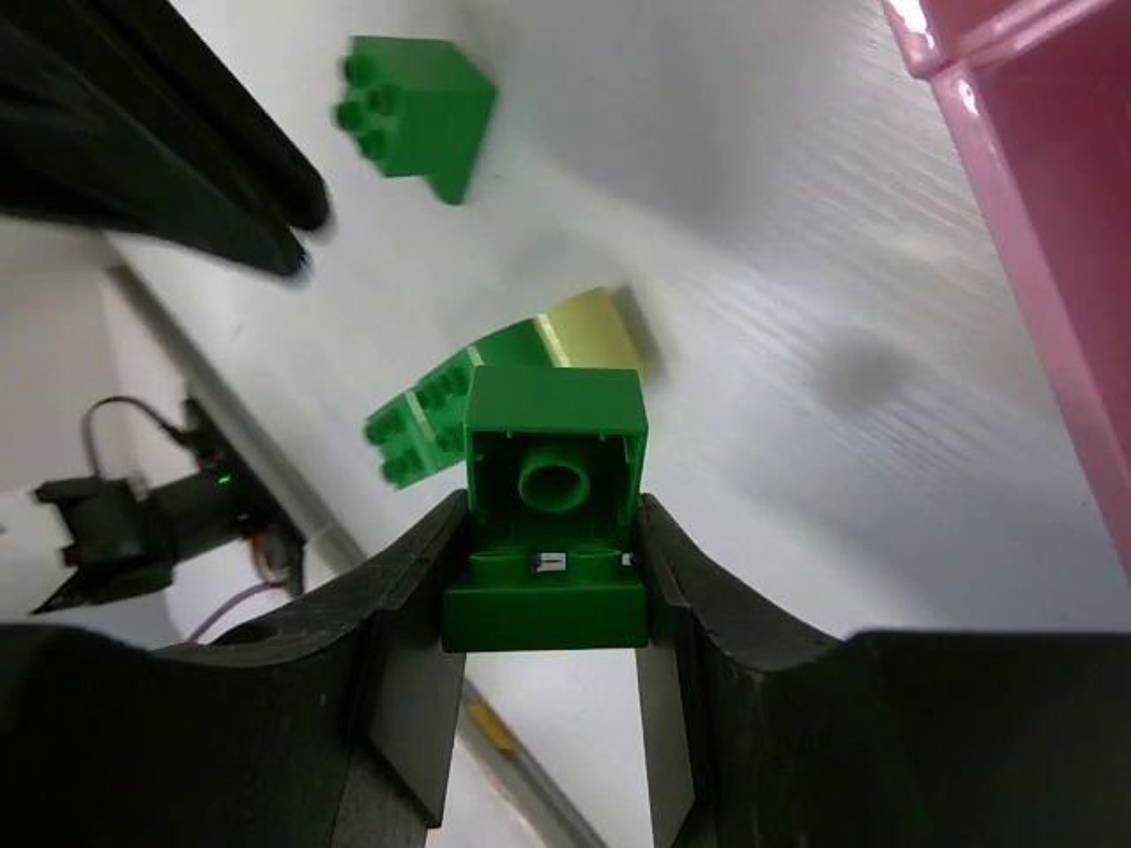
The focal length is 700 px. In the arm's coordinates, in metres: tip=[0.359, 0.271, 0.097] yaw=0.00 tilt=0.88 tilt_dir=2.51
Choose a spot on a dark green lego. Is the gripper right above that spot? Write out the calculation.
Dark green lego: at (550, 511)
Going straight down, the gripper lands at: (753, 409)
Offset right in the picture ≈ 0.014 m, ignoring height (the point only appears left of the landing spot because of the viewpoint)
Offset up in the picture ≈ 0.011 m, ignoring height (the point only appears below the landing spot because of the viewpoint)
Picture right, in the arm's axes = (cos(yaw), sin(yaw)) = (cos(0.00), sin(0.00)) = (1.000, 0.000)
Picture up, in the arm's axes = (-sin(yaw), cos(yaw)) = (0.000, 1.000)
Move = offset right * picture right + offset up * picture up = 0.014 * (1.000, 0.000) + 0.011 * (0.000, 1.000) = (0.014, 0.011) m
Goal = tip + move = (0.359, 0.271) + (0.014, 0.011) = (0.373, 0.282) m
Distance to move = sqrt(0.014^2 + 0.011^2) = 0.018 m
Lined up (within 0.02 m)? 0.018 < 0.02, so yes
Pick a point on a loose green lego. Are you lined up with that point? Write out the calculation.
Loose green lego: at (419, 113)
Going straight down, the gripper lands at: (753, 409)
Offset right in the picture ≈ -0.108 m
Offset up in the picture ≈ 0.079 m
Picture right, in the arm's axes = (cos(yaw), sin(yaw)) = (cos(0.00), sin(0.00)) = (1.000, 0.000)
Picture up, in the arm's axes = (-sin(yaw), cos(yaw)) = (0.000, 1.000)
Move = offset right * picture right + offset up * picture up = -0.108 * (1.000, 0.000) + 0.079 * (0.000, 1.000) = (-0.108, 0.079) m
Goal = tip + move = (0.359, 0.271) + (-0.108, 0.079) = (0.251, 0.350) m
Distance to move = sqrt((-0.108)^2 + 0.079^2) = 0.134 m
Lined up (within 0.02 m)? 0.134 >= 0.02, so no
